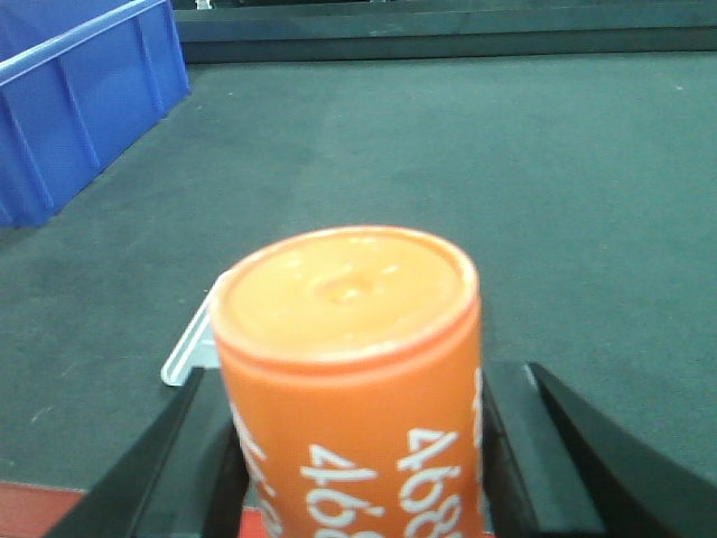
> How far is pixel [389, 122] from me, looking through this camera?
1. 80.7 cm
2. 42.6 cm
1
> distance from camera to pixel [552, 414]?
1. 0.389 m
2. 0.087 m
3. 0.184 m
2
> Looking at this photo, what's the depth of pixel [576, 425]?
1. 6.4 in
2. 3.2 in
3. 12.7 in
2
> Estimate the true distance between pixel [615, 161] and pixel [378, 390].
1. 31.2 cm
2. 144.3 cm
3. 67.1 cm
3
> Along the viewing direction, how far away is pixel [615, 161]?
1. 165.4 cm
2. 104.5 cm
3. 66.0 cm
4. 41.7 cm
3
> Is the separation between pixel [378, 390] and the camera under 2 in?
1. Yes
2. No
2
